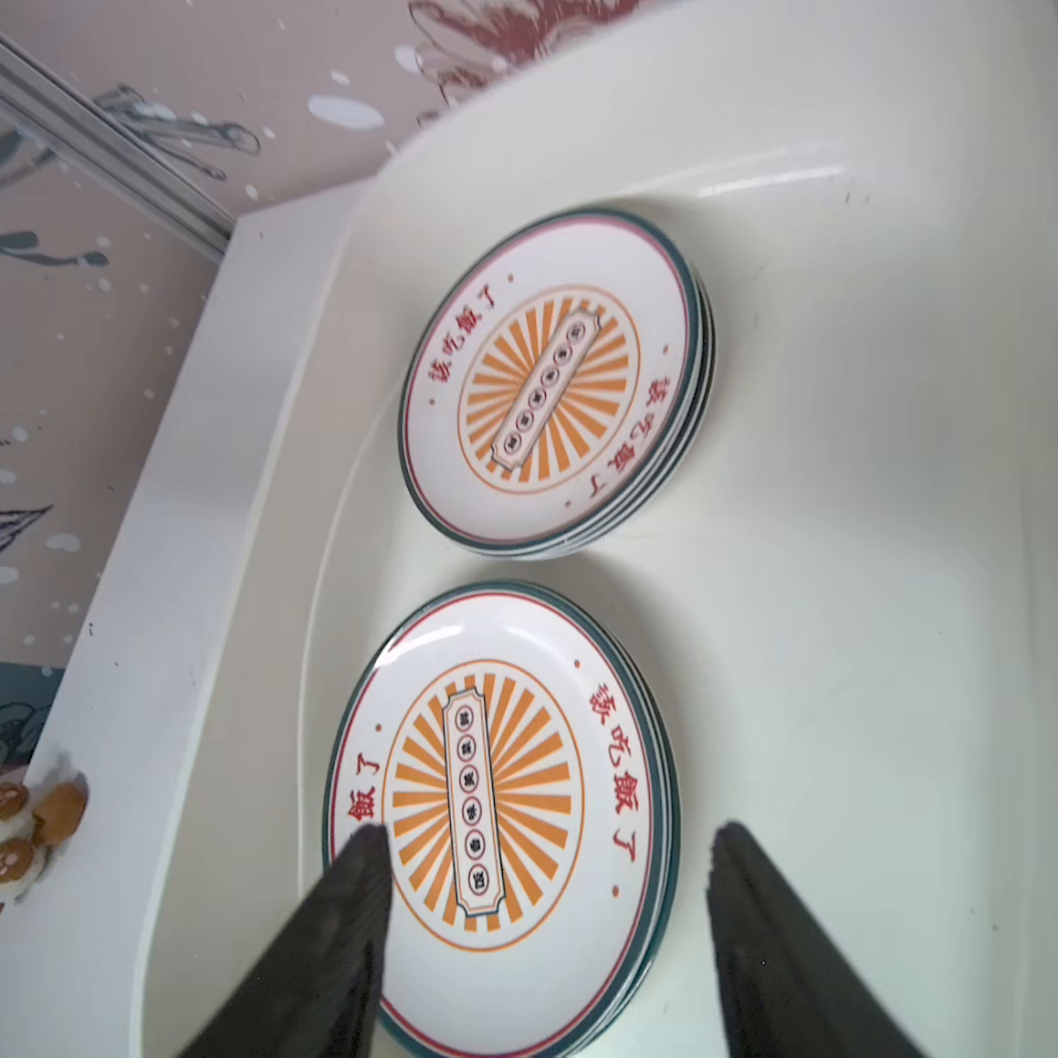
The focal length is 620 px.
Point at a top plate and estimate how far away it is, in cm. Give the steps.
Position in the image: (543, 390)
Edge pixels: (464, 544), (629, 215)
Apparent size = √((629 − 464)² + (544 − 215)²) = 368 px
Physical size ≈ 17.7 cm
Distance from the camera = focal length × physical size / apparent size = 620 × 17.7 / 368 = 29.8 cm
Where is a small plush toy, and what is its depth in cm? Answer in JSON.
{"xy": [19, 832], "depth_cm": 46.2}
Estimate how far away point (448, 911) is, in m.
0.279
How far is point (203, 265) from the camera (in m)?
0.694
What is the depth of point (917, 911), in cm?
20.1
